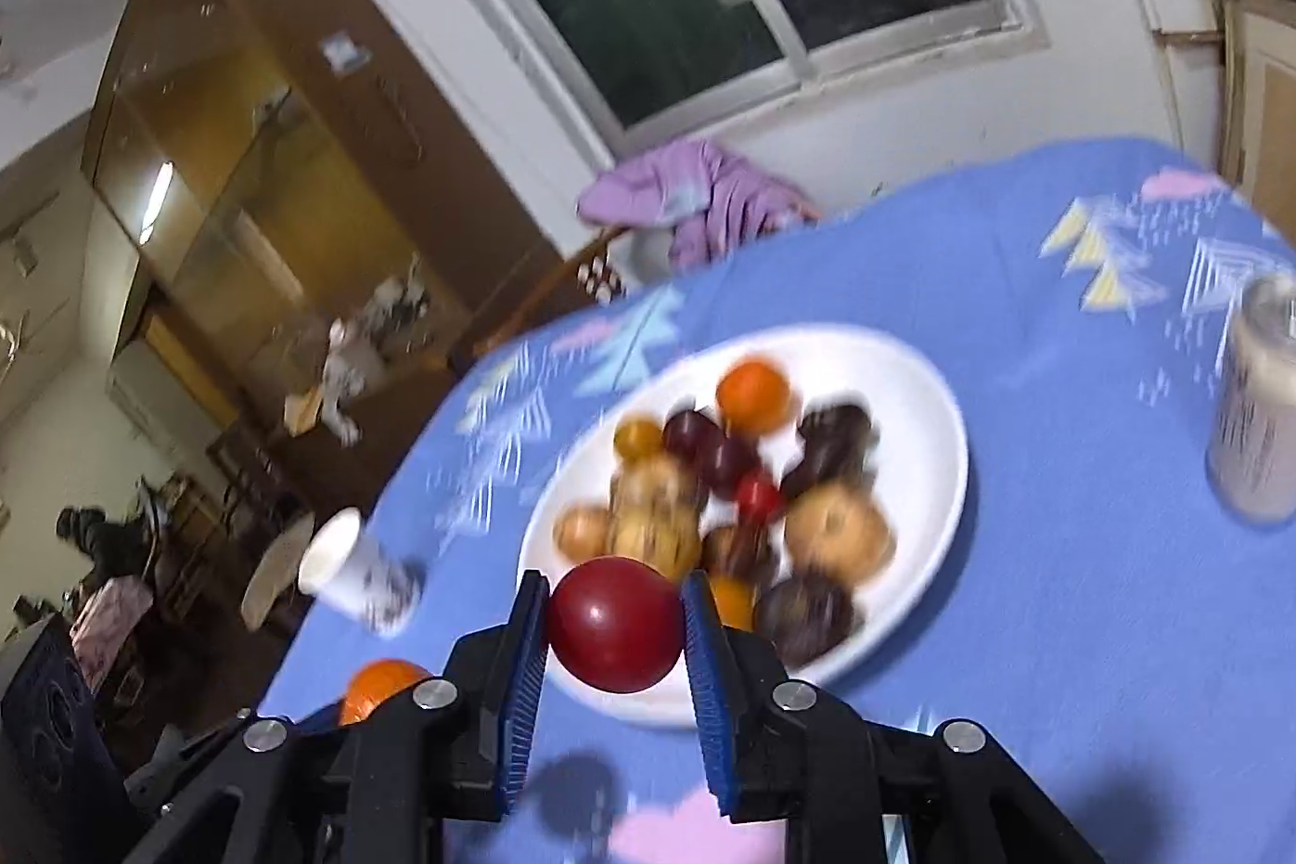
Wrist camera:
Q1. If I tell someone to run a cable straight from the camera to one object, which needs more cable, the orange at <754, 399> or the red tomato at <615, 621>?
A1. The orange

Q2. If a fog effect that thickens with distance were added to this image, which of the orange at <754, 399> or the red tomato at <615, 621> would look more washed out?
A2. The orange

